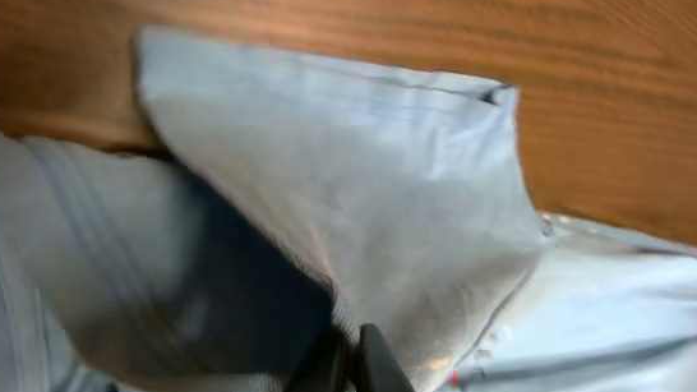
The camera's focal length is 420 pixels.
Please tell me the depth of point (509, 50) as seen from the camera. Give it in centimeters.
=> About 23 centimeters
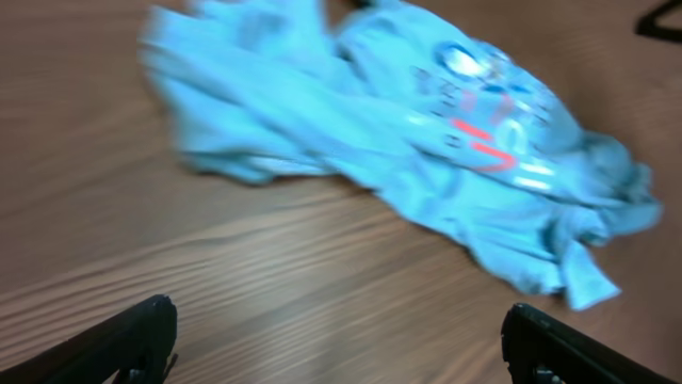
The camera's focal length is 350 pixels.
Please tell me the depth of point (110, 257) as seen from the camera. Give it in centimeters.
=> About 23 centimeters
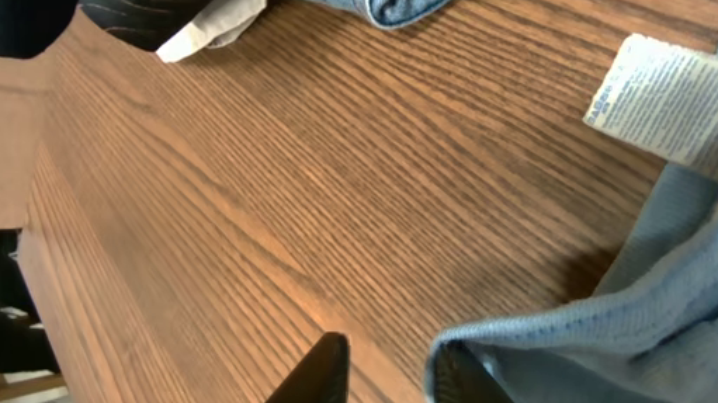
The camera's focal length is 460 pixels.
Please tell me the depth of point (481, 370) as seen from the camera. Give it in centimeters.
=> About 7 centimeters
